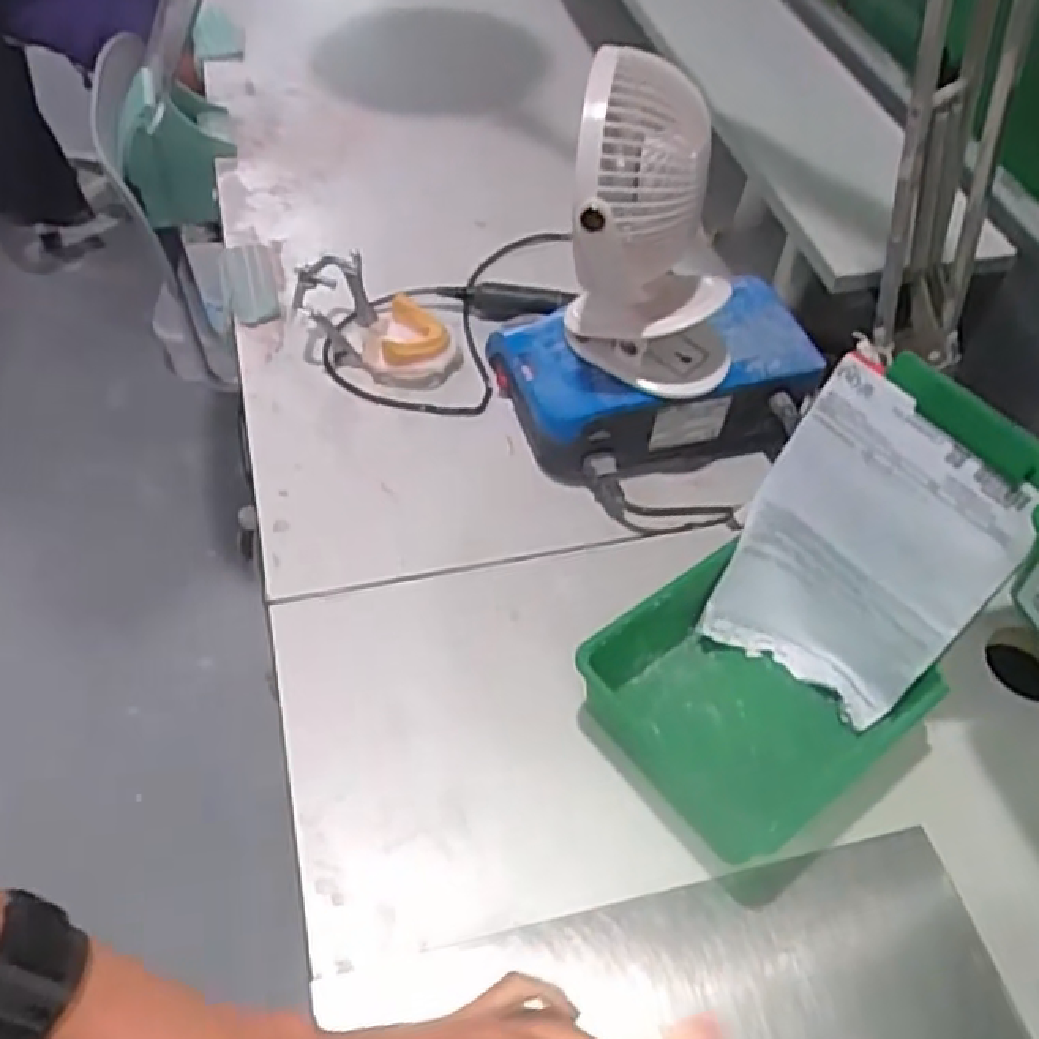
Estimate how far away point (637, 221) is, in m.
0.576
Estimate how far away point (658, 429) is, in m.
0.711
